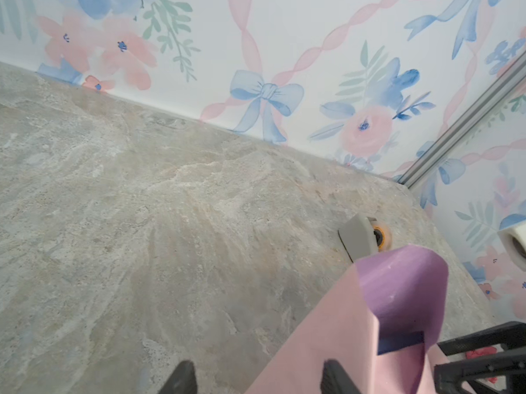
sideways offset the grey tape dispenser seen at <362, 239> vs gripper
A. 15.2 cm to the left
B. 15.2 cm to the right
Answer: B
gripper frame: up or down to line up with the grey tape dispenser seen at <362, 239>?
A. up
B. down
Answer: B
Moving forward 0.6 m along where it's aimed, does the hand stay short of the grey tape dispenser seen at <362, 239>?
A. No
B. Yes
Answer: A
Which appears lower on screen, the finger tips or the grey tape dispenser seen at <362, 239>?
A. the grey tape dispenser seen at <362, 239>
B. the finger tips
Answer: B
